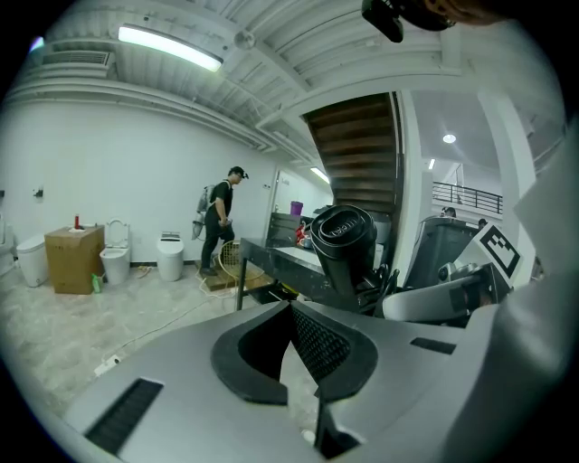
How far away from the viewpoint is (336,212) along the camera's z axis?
0.469 feet

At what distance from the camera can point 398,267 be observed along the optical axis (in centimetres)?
91.5

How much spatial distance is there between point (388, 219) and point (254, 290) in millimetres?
2025

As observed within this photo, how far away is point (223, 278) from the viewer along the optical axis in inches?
72.63

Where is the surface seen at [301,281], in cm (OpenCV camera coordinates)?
(6.8, 25.1, 67.8)

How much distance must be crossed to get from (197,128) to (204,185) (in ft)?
3.49

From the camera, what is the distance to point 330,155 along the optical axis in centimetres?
229.7

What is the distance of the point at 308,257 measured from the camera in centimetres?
90.7

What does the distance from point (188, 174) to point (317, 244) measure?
105.96 inches

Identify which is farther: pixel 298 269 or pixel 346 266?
pixel 298 269

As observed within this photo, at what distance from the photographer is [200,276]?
1.88m

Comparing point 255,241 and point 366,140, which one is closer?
point 255,241

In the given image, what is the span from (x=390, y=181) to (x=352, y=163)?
75.2cm

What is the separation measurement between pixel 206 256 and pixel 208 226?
0.46 m

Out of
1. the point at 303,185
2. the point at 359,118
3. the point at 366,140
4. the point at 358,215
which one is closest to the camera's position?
the point at 358,215

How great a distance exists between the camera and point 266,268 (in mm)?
876

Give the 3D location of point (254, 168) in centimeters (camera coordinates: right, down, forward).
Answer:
(-76.6, -146.1, 288.3)

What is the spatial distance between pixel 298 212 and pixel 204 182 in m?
1.84

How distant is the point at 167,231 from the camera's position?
183.8cm

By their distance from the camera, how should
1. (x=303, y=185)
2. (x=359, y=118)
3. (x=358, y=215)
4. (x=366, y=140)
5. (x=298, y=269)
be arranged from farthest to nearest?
(x=303, y=185) → (x=366, y=140) → (x=359, y=118) → (x=298, y=269) → (x=358, y=215)

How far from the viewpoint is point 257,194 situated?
120.79 inches

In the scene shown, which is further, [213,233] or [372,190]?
[372,190]

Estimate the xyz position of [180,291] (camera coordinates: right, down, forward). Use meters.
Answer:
(-1.378, 0.751, 1.401)
